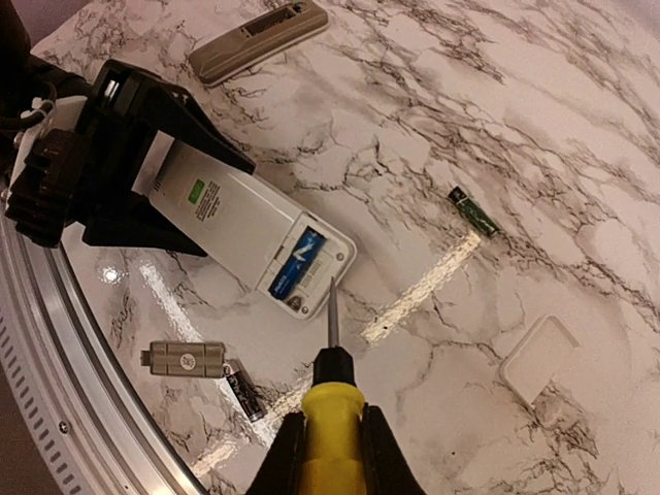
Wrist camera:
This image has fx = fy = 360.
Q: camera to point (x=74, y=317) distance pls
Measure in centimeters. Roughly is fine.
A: 23 cm
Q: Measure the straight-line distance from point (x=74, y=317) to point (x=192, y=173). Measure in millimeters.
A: 159 mm
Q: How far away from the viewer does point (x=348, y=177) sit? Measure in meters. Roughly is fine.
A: 0.25 m
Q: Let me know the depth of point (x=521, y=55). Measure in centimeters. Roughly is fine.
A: 27 cm
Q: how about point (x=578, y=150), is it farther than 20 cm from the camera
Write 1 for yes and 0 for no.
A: 1
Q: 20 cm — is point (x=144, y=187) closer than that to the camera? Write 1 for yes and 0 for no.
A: 0
